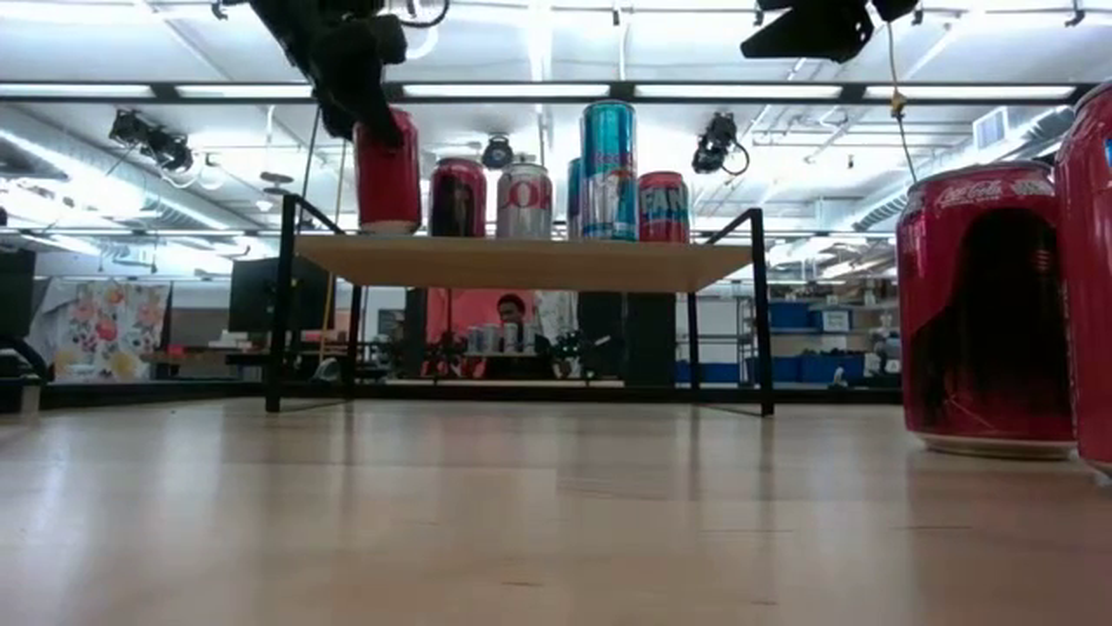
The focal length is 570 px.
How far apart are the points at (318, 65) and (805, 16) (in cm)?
39.6
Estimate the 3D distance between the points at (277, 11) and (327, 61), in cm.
11.4
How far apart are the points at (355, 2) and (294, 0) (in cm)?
7.9
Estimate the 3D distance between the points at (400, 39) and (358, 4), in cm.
8.3
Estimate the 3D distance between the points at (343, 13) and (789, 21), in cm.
45.6
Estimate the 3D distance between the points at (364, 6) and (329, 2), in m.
0.040
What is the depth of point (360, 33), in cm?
50.2
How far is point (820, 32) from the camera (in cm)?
41.3
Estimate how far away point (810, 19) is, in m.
0.414
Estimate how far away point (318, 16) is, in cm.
55.7
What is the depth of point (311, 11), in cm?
55.4
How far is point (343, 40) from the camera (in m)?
0.497
